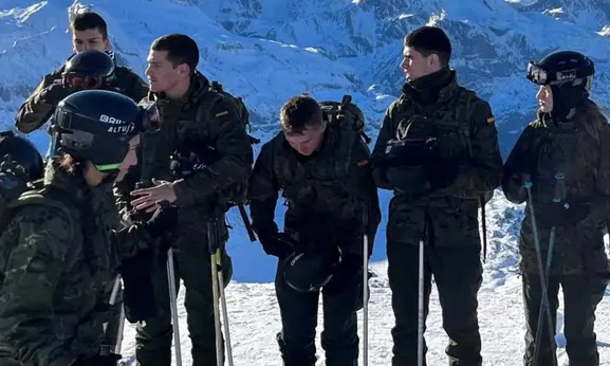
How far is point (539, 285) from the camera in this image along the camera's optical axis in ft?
19.7

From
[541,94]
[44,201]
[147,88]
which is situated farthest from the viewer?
[147,88]

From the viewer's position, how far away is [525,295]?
20.1 feet

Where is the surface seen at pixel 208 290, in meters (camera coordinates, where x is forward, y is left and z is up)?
(6.42, 0.80, -0.90)

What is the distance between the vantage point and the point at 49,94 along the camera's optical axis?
6.45 m

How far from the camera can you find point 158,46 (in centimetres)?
612

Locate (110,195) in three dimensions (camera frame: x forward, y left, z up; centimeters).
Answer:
(436, 109, -7)

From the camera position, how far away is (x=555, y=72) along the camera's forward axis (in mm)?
5804

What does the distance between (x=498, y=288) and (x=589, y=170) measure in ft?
22.0

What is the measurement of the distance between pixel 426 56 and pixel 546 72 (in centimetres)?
93

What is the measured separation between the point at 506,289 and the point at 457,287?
21.4ft

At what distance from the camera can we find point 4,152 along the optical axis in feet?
14.8

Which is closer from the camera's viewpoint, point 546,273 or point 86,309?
point 86,309

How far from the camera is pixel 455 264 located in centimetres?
593

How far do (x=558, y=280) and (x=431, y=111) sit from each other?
5.53 feet

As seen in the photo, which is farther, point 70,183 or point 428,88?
point 428,88

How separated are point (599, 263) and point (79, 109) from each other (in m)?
4.00

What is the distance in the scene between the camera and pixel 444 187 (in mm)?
5753

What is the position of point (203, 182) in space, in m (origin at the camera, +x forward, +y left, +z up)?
(5.91, 0.77, 0.00)

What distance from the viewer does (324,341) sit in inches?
253

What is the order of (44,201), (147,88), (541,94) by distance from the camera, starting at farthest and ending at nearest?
(147,88), (541,94), (44,201)

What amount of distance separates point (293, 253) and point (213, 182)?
903 mm

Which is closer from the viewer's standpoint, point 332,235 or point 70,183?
point 70,183
